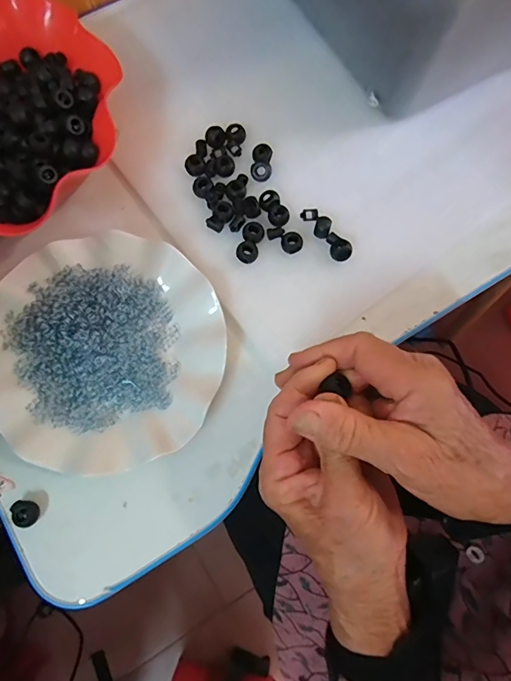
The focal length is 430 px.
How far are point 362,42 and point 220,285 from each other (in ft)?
0.781

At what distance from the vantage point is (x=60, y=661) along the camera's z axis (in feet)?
2.731

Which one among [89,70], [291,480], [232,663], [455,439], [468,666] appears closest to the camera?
[455,439]

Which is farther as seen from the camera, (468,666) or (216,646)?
(216,646)

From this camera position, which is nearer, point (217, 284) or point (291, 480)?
point (291, 480)

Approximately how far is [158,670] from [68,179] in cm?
95.9

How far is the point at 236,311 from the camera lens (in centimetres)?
34.9

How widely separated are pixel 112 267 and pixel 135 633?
33.90 inches

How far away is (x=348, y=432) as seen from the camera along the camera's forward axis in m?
0.217

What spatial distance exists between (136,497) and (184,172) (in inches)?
10.66

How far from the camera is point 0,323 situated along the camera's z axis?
1.091 ft

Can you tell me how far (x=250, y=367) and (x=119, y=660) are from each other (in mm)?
864

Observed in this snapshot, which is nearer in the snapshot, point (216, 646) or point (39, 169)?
point (39, 169)

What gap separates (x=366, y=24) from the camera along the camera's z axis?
34.3 centimetres

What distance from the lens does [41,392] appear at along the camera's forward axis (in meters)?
0.327

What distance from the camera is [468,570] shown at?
33.1 cm

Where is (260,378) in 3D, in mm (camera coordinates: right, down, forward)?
(4, 30, 343)

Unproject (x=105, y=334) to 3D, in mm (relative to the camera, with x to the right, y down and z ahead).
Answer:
(-115, -5, 332)

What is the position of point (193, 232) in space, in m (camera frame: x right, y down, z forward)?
(-0.052, -0.091, 0.362)

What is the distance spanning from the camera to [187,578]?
35.51 inches

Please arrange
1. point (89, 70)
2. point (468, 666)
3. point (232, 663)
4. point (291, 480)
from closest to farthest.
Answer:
1. point (291, 480)
2. point (468, 666)
3. point (89, 70)
4. point (232, 663)

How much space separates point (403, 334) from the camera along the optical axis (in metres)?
0.355
